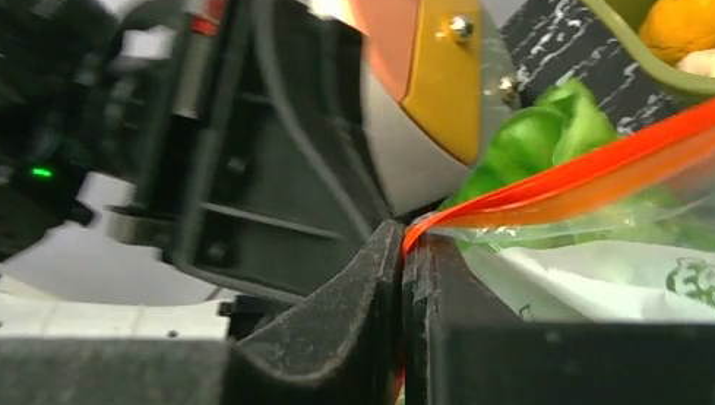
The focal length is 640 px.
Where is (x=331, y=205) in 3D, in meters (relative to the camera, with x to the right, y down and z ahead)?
(-0.008, 0.001, 0.208)

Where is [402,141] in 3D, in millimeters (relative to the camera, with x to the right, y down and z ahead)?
(34, -45, 457)

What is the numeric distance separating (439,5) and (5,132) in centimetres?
34.9

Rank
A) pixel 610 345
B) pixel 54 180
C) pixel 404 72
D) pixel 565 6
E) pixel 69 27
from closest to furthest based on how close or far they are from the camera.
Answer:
pixel 610 345 → pixel 69 27 → pixel 54 180 → pixel 404 72 → pixel 565 6

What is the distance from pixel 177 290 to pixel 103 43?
61.2 centimetres

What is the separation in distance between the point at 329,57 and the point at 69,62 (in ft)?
0.327

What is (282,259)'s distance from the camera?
21.7 centimetres

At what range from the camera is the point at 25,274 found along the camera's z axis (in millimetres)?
767

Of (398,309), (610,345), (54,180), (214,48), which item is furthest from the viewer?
(54,180)

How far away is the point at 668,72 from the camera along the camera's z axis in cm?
29.1

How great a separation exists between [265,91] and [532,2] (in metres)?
0.559

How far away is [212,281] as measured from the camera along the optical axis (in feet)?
0.711

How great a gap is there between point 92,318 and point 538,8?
526mm

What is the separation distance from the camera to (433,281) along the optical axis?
0.339 feet

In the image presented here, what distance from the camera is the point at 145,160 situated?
0.225 m

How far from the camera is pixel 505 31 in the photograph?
698 millimetres

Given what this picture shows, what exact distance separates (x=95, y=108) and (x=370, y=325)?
211mm

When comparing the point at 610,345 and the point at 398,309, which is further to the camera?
the point at 398,309

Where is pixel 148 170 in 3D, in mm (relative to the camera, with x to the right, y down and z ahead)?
(-69, -11, 223)

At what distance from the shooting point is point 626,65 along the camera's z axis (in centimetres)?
54.3

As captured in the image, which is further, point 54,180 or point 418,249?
point 54,180

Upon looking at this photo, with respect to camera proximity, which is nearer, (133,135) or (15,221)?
(133,135)

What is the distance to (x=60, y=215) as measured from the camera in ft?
0.999
